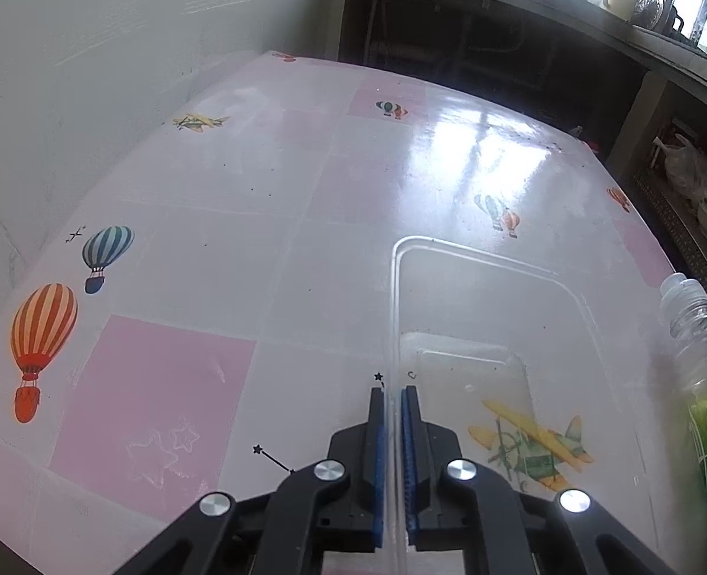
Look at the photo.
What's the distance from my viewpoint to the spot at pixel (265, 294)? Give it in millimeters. 198
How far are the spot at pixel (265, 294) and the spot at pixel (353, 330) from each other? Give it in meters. 0.053
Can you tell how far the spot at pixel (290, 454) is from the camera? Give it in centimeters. 14.1
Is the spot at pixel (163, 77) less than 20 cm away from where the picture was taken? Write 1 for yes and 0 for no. 0
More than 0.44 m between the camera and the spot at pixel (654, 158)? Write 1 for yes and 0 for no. 1
